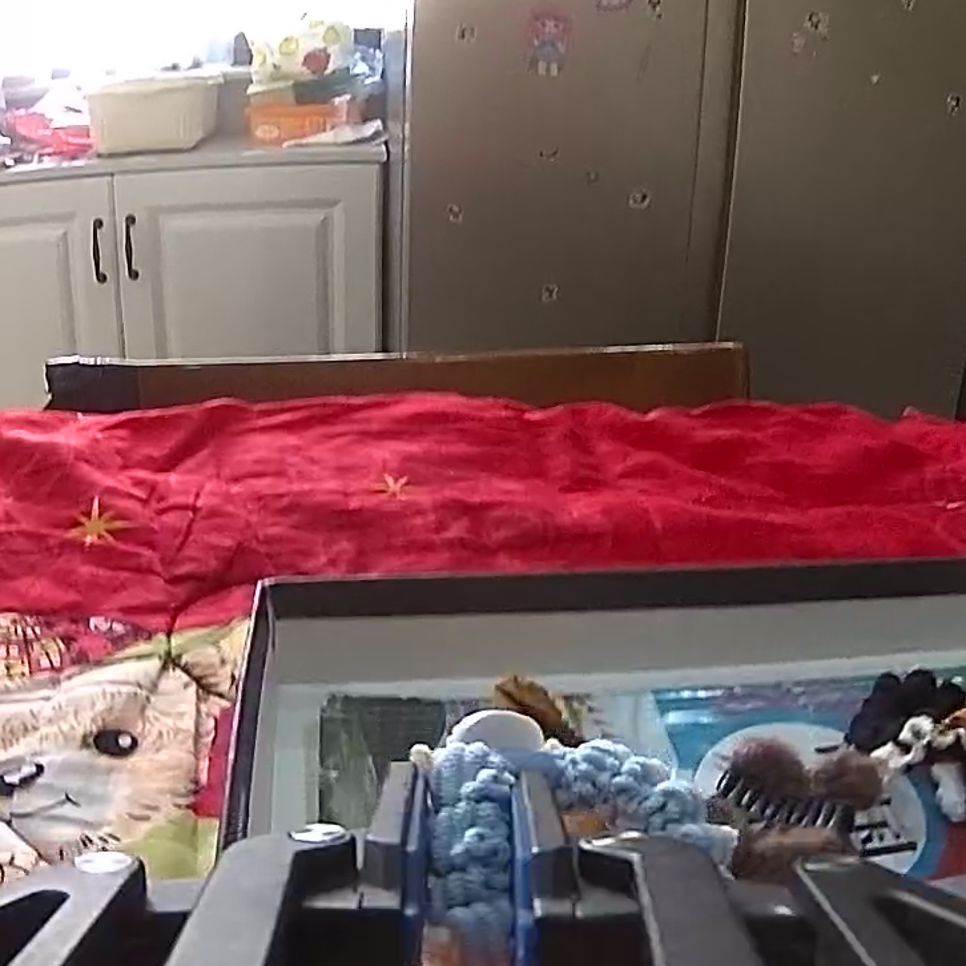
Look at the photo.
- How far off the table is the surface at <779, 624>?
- Approx. 18 millimeters
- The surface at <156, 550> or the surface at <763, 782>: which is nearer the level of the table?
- The surface at <156, 550>
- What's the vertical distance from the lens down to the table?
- Approx. 207 millimeters
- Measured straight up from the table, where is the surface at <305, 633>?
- Approx. 23 millimeters
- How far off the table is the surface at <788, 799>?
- Approx. 35 millimeters
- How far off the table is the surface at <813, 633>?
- Approx. 15 millimeters
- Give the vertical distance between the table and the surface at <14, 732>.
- Approx. 0 millimeters
